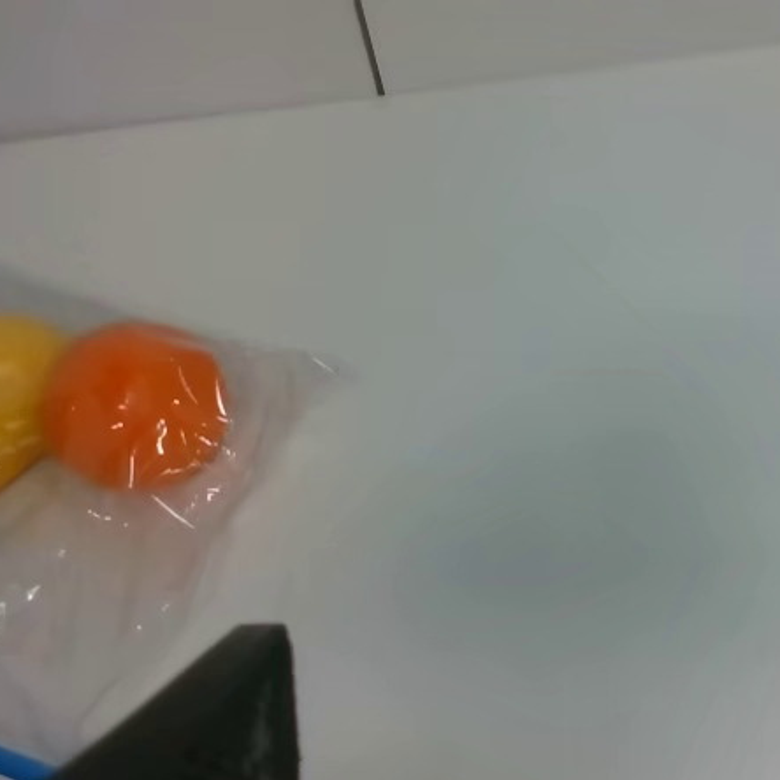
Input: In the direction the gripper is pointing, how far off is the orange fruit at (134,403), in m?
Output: 0.352
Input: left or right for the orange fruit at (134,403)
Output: left
